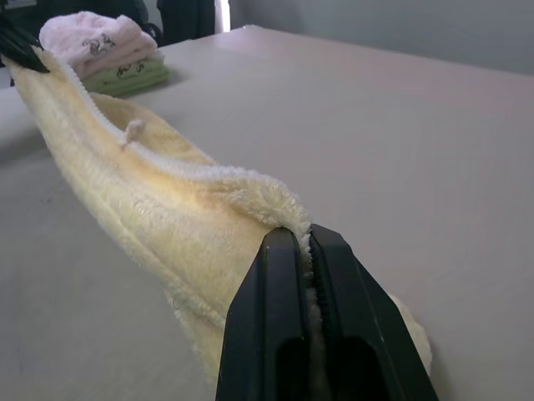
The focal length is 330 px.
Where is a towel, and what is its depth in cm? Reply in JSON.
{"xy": [130, 78], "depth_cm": 49.7}
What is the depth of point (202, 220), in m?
0.11
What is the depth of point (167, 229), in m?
0.12
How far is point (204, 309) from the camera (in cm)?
10.8
